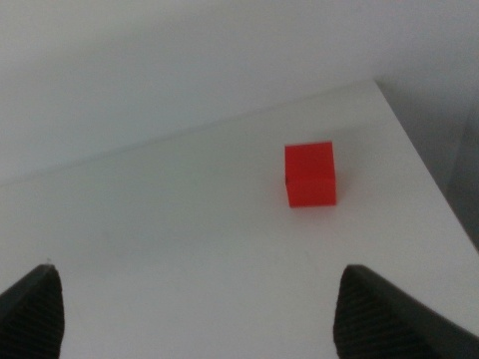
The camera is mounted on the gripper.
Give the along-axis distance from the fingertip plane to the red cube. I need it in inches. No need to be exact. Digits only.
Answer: 14
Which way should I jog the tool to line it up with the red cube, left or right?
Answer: right
